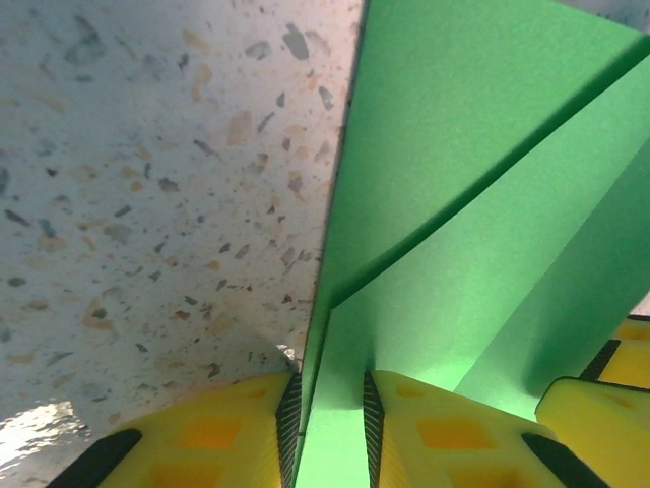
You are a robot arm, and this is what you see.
Operator: The spot at pixel (355, 73): less than 100 mm from camera? Reply YES or NO.
Robot: YES.
Operator: Report the depth value at the spot at pixel (346, 301). Roughly is fine.
Robot: That's 83 mm.
Operator: How far is the spot at pixel (186, 370) from where the picture was taken? Roughly is fine.
Robot: 75 mm.
Operator: From the camera's point of view, how much farther is the spot at pixel (562, 248) than the spot at pixel (273, 418)? Roughly is fine.
Robot: 29 mm more distance.
Operator: I'd like the distance from the camera to the spot at pixel (440, 126). Roughly is fine.
Robot: Around 71 mm.
